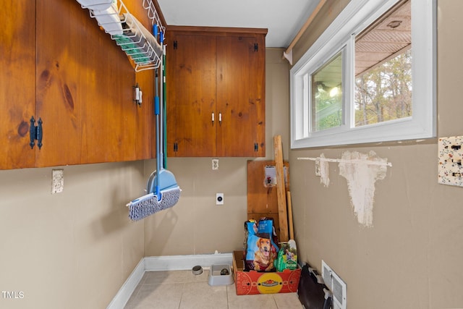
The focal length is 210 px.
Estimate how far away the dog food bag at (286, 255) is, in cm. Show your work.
Opposite edges: (290, 239), (290, 269)
Actual span ≈ 25.2 cm
Span in pixels = 269 - 239 = 30 px
Distance from the camera = focal length · actual span / span in pixels = 210 · 25.2 / 30 = 176.4 cm
